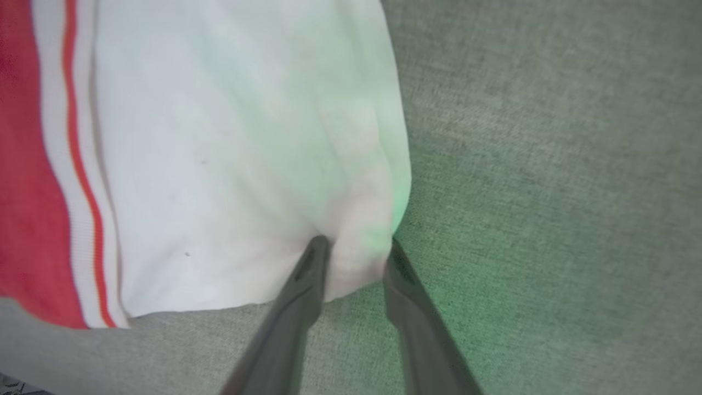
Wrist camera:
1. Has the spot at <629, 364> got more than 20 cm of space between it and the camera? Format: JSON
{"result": false}
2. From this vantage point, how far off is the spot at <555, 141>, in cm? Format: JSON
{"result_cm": 7.3}
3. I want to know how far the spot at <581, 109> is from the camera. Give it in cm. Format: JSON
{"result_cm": 7.1}
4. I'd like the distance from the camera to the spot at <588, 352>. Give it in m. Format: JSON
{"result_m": 0.086}
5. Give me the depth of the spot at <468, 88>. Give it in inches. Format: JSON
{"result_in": 2.8}
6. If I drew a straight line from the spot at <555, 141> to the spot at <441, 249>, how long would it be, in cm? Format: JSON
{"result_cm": 4.4}
